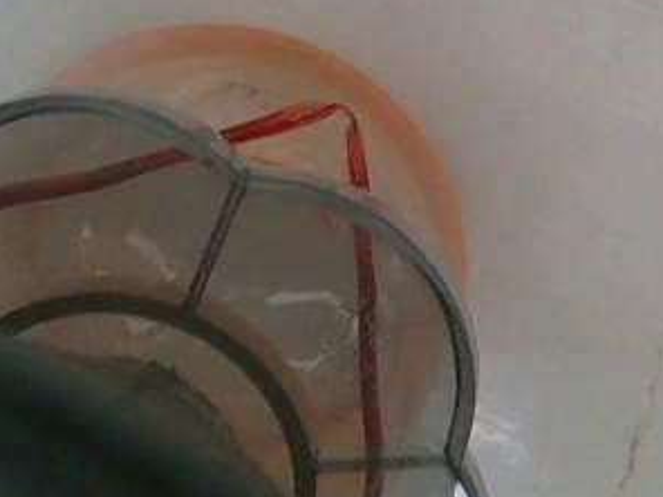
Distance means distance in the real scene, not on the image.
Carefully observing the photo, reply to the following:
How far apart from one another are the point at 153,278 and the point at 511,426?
127 millimetres

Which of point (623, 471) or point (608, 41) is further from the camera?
point (623, 471)

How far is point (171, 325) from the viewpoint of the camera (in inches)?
4.24

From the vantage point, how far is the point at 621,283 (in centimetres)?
19.7

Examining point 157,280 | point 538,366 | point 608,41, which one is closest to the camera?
point 157,280

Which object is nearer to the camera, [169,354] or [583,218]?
[169,354]

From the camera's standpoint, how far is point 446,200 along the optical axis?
0.194m

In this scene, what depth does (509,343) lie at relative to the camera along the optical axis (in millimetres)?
203

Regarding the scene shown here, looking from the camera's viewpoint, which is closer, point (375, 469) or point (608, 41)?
point (375, 469)

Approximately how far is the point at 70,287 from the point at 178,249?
1.4cm

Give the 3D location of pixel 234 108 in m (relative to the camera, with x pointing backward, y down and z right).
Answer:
(-0.191, -0.031, -0.021)

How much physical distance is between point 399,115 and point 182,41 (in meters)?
0.049

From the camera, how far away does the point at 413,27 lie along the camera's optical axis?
0.184 meters

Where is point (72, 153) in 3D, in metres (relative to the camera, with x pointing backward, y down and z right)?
(-0.103, -0.011, -0.030)

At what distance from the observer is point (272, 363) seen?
109 mm

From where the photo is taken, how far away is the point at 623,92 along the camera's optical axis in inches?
7.27

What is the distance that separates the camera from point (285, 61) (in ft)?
0.614

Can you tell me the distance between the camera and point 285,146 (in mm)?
193

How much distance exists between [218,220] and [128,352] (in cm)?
2.0

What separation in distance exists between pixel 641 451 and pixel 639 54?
9.3 cm

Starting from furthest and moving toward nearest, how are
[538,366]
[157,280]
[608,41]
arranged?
[538,366]
[608,41]
[157,280]

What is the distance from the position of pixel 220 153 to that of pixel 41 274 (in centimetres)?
2.6

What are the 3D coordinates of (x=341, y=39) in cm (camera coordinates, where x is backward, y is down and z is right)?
(-18.6, -4.5, 0.2)
